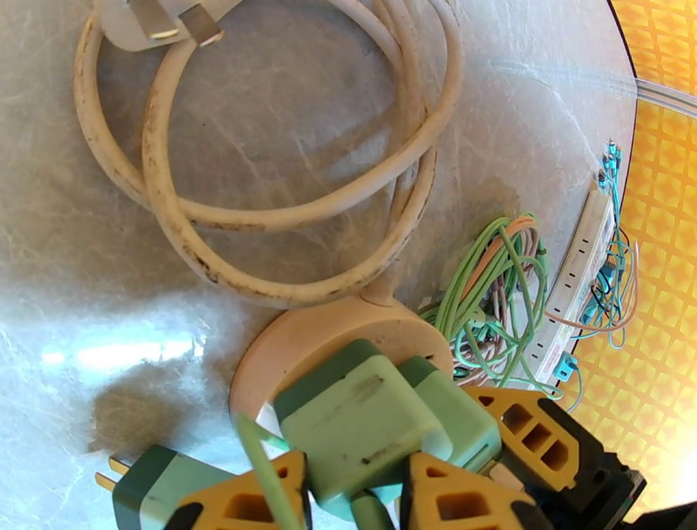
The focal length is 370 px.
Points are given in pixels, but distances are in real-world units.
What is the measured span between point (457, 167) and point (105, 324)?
170 mm

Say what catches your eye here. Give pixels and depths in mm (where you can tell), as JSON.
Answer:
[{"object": "long white power strip", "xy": [579, 271], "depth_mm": 337}, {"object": "round beige socket", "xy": [305, 345], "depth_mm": 119}, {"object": "dark green plug", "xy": [152, 489], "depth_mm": 92}, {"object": "coiled white cord", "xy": [262, 220]}]

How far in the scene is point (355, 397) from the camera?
10.2cm

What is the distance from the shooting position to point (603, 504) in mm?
92

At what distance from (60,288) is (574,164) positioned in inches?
14.97

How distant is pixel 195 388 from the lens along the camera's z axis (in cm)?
12.7

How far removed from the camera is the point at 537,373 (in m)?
0.351

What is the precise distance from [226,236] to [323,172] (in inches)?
1.64

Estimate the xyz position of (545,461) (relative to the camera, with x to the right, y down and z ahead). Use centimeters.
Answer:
(7.5, 7.0, 11.3)

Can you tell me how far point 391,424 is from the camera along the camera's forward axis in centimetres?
9.1

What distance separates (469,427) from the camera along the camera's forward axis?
10.6 centimetres

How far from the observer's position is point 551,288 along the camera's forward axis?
0.355 m

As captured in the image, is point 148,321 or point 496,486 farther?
point 148,321

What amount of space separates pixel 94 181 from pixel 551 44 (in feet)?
0.949

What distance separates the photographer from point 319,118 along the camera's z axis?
118mm

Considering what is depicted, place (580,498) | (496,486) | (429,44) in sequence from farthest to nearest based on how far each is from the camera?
(429,44) → (580,498) → (496,486)

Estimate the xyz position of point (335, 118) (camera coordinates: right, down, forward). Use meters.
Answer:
(-0.005, -0.058, 0.122)

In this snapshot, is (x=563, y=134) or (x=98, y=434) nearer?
(x=98, y=434)
